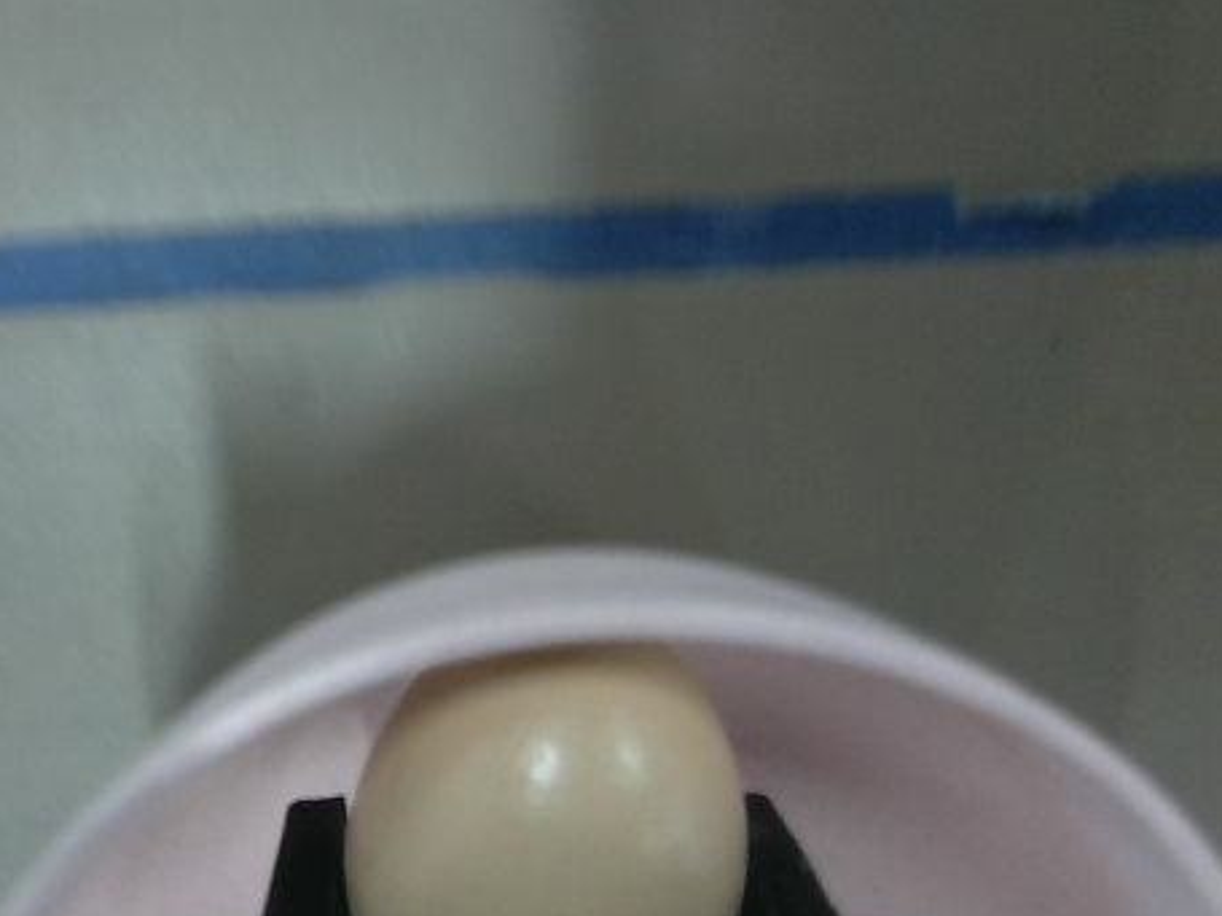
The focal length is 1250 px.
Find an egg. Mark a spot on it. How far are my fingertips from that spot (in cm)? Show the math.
Where the fingertips would meet: at (525, 876), depth: about 16.0 cm
Egg: at (543, 847), depth: about 12.9 cm
Forward = object depth - fingertip depth = 12.9 - 16.0 = -3.1 cm
Right of the fingertips: about -0.1 cm
Down from the fingertips: about -1.4 cm
Total distance = sqrt(forward^2 + right^2 + down^2) = sqrt((-3.1)^2 + (-0.1)^2 + (-1.4)^2) = 3.4 cm
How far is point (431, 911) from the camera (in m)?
0.130
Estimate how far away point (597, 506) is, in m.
0.184
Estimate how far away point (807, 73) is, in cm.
16.9
